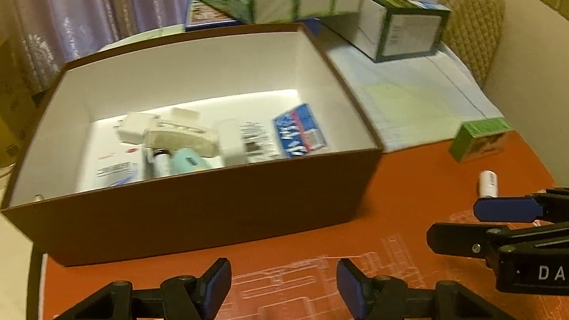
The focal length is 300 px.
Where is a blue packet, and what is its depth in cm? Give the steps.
Position in the image: (299, 130)
Edges: (279, 142), (317, 123)
Span in the image = √((317 − 279)² + (142 − 123)²) = 42 px
True span ≈ 4.8 cm
Depth = focal length × true span / span in the image = 300 × 4.8 / 42 = 34.3 cm
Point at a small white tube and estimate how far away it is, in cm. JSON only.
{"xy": [488, 183], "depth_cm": 33.2}
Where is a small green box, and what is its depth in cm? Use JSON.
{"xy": [480, 137], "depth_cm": 34.7}
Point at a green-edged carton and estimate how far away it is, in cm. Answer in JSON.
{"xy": [402, 29], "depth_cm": 47.8}
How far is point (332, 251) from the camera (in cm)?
29.9
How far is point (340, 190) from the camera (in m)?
0.261
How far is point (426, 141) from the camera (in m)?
0.401
